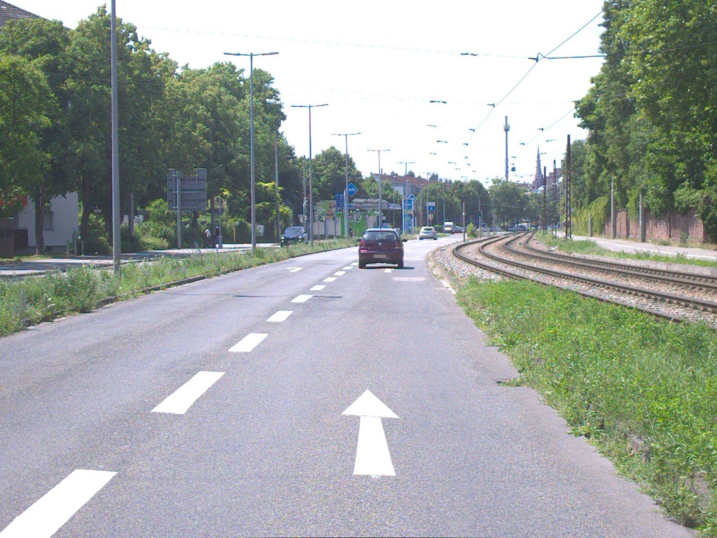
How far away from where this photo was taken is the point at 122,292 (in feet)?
101

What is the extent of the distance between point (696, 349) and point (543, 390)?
61.1 inches

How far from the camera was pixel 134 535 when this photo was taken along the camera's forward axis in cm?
769

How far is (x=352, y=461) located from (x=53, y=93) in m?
56.2

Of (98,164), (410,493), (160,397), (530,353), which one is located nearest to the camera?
(410,493)

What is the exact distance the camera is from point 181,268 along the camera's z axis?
132 feet

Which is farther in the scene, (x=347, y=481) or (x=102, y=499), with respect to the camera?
(x=347, y=481)

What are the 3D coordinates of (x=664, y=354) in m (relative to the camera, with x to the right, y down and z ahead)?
(2.81, 0.78, 14.10)

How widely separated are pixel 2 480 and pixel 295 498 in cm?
188

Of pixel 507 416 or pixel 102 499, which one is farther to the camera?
pixel 507 416

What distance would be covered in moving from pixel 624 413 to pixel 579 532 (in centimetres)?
373

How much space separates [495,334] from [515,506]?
1379cm

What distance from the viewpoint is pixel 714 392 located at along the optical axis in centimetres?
1071

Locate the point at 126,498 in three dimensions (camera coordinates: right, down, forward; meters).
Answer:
(-1.33, 1.30, 8.78)

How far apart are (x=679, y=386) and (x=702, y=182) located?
6465 centimetres

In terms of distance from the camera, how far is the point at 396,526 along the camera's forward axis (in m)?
7.88

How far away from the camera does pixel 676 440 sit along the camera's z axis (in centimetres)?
969

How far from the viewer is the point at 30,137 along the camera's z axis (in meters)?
66.6

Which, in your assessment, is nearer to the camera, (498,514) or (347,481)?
(498,514)

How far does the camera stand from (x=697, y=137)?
73.1 m

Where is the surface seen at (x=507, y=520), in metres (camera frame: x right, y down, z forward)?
(0.80, 1.34, 8.27)

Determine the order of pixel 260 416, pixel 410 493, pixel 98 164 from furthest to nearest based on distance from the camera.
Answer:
pixel 98 164, pixel 260 416, pixel 410 493

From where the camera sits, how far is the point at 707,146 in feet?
238
